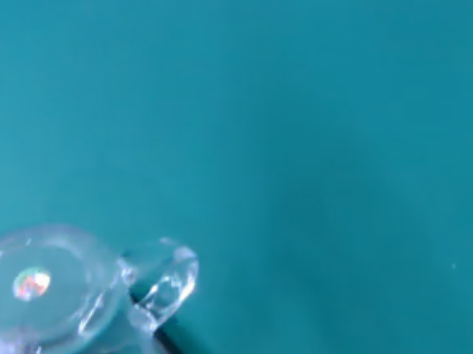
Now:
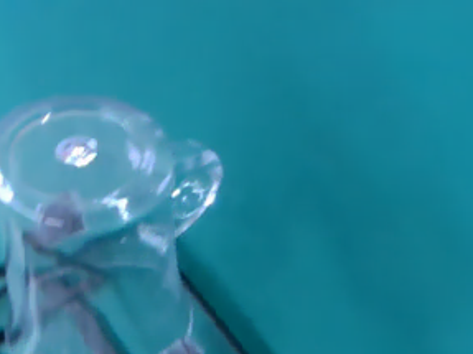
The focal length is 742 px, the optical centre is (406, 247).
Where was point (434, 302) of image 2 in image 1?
[410, 342]
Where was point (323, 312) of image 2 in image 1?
out of view
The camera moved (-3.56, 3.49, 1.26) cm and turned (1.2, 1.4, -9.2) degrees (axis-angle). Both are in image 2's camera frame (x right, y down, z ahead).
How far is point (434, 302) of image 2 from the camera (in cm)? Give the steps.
Match in image 1: (410, 342)
Lens distortion: small
With the camera's turn undone = (410, 342) rotated by (-1.2, -1.4, 9.2) degrees = (375, 356)
Disparity in x = 375 − 434 = -59 px
Pixels from centre = 375 − 406 = -31 px
Depth = (focal length × move right − pixels from centre × move ahead) / disparity = (742 × (-3.56) − (-31) × 1.26) / (-59) = (-2641.52 − (-39.06)) / (-59) = -2602.46 / (-59) = 44.1 cm
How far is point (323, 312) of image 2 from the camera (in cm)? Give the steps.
Match in image 1: out of view, so can't triangulate
Estimated depth ≈ 44.9 cm
